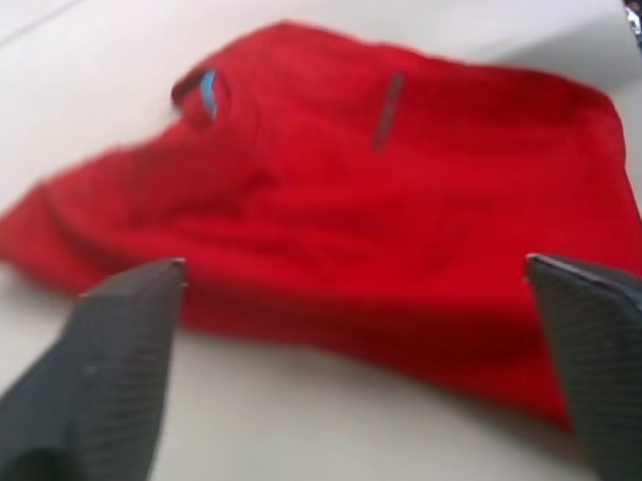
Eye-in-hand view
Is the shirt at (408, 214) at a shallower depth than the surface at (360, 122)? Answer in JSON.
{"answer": true}
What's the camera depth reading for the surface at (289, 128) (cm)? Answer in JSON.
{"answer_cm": 24.9}
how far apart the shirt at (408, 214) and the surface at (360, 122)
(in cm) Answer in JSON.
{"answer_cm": 7.7}
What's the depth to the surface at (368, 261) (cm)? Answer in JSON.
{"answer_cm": 18.8}
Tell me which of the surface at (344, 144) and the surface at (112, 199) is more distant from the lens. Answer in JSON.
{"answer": "surface at (344, 144)"}
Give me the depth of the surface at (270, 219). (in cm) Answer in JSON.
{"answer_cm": 20.1}
